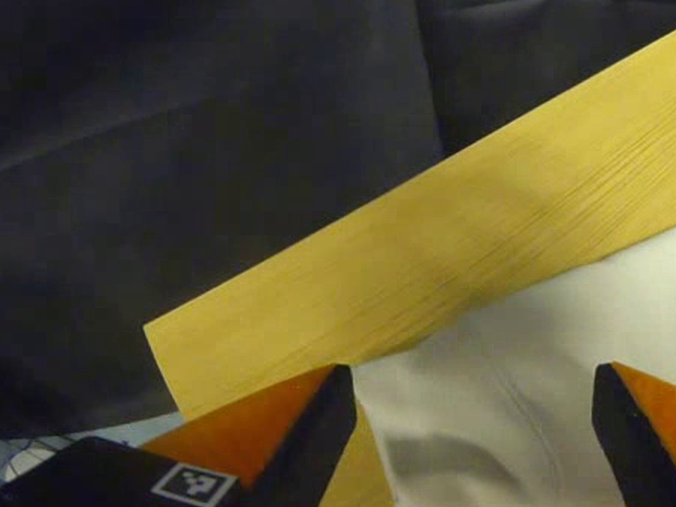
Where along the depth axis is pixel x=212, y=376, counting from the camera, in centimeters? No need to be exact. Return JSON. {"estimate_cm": 24}
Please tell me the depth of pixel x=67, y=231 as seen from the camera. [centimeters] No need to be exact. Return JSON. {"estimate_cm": 63}
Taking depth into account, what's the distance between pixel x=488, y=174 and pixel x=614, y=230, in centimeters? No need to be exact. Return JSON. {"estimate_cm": 9}
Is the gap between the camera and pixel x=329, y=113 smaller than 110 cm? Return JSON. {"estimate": true}
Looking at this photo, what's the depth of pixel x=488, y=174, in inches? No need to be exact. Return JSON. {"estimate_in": 11}
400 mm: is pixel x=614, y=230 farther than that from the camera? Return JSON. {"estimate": false}
